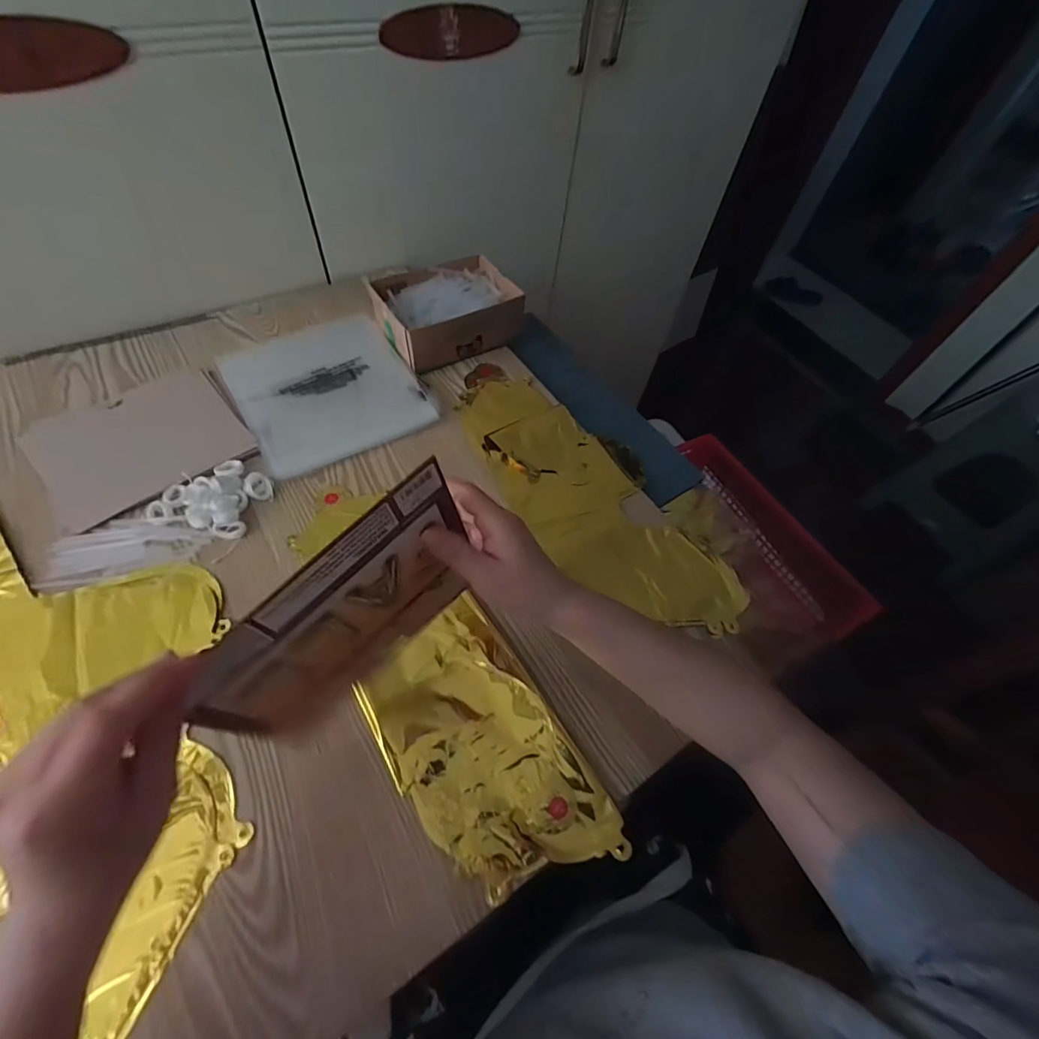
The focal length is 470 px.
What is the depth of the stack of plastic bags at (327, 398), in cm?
60.0
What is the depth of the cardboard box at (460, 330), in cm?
65.7
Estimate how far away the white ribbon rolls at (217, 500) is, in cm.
50.1
